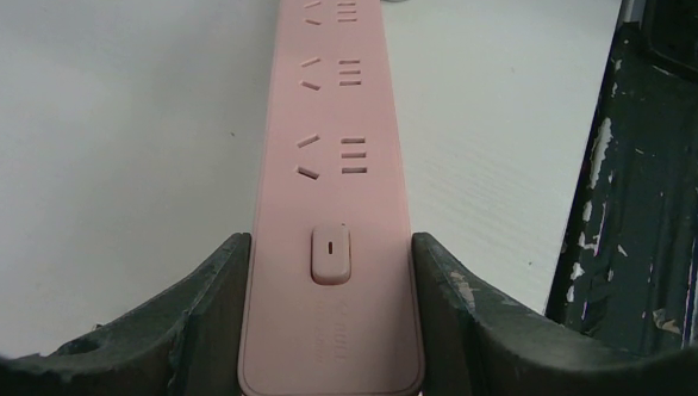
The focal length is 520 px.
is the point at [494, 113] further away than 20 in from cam no
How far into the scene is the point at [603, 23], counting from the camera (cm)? Looks like 31.8 cm.
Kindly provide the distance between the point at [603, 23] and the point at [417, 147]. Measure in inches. Just about 6.2 in.
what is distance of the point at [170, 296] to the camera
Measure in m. I'd estimate 0.097 m.
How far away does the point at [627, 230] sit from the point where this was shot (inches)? About 10.5 in from the camera.
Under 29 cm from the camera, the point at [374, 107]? yes
